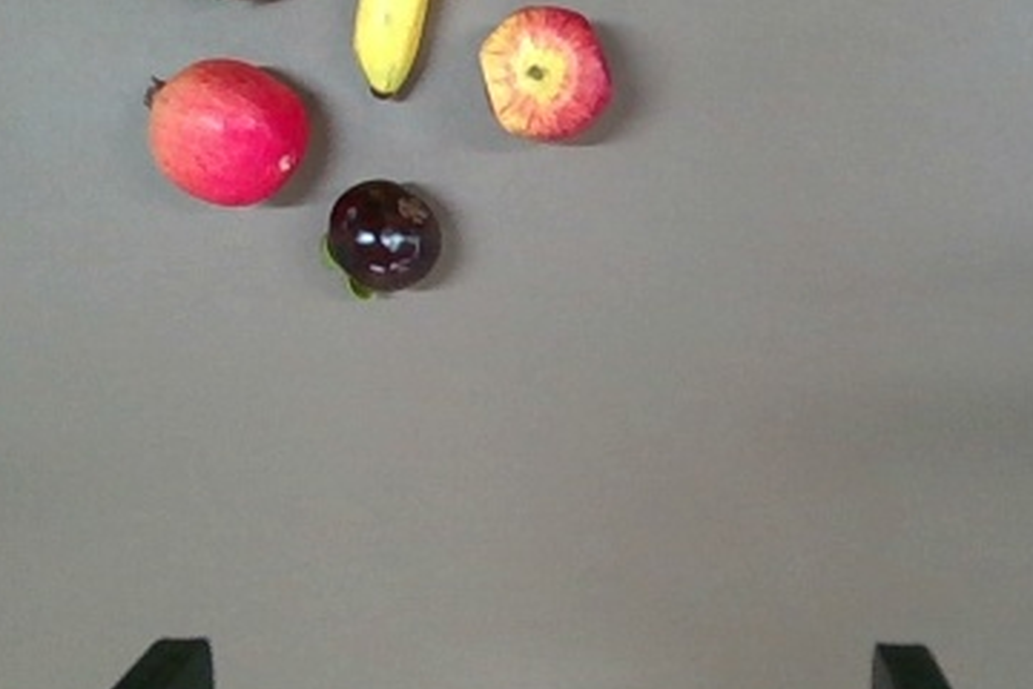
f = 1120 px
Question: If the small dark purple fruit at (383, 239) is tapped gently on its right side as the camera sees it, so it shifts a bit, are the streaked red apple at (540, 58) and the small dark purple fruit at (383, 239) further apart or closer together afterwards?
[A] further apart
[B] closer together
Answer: [A] further apart

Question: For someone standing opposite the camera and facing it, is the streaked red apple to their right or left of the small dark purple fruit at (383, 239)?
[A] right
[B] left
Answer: [B] left

